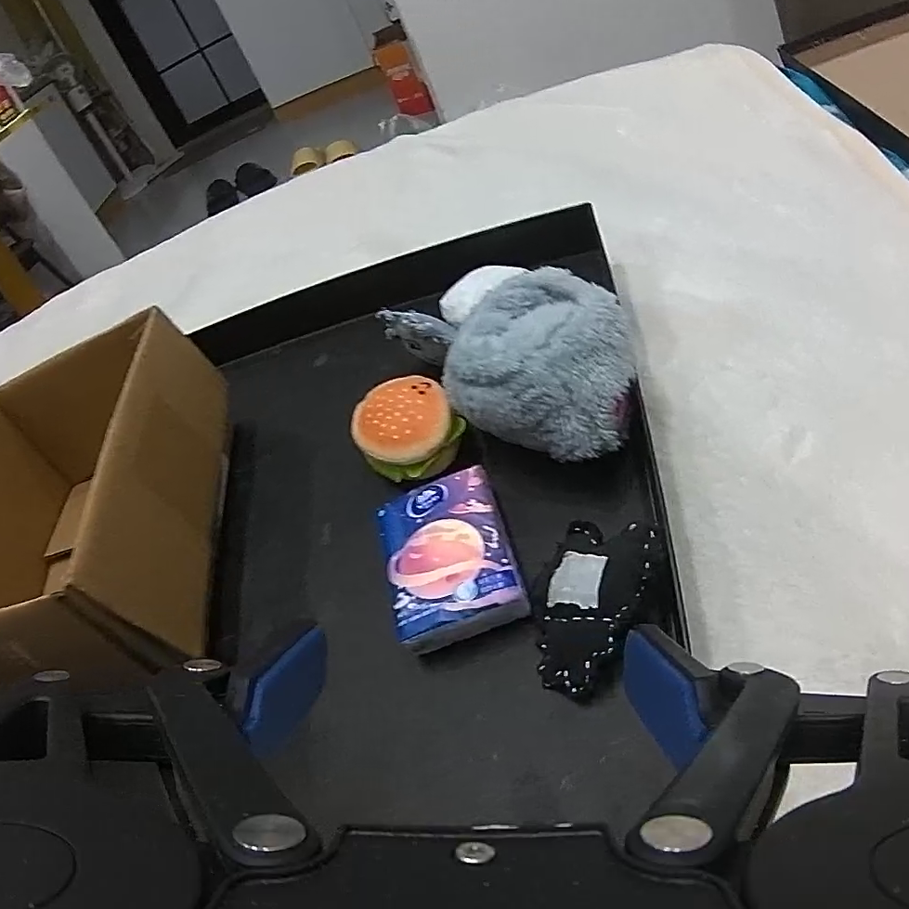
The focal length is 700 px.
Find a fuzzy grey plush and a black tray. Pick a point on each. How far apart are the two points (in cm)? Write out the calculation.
Fuzzy grey plush: pixel (540, 367), depth ~ 24.5 cm
Black tray: pixel (453, 736), depth ~ 22.3 cm
Gap across the image ~ 13.1 cm
Depth gap = 24.5 - 22.3 = 2.2 cm
Distance = sqrt(gap across the image**2 + depth gap**2) = sqrt(13.1**2 + 2.2**2) = 13.3 cm
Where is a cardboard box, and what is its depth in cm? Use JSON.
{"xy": [123, 548], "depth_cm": 24.0}
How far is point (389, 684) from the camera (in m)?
0.244
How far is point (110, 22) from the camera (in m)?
2.266
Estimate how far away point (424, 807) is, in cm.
20.9
